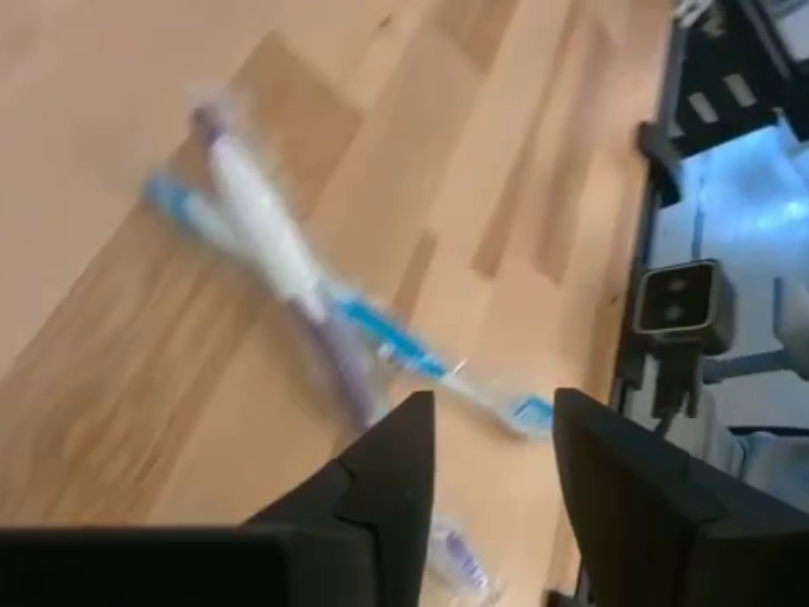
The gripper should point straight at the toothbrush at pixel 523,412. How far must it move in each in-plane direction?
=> right 2.3 centimeters and down 7.3 centimeters
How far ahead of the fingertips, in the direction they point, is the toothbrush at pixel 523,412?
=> approx. 12.1 centimeters
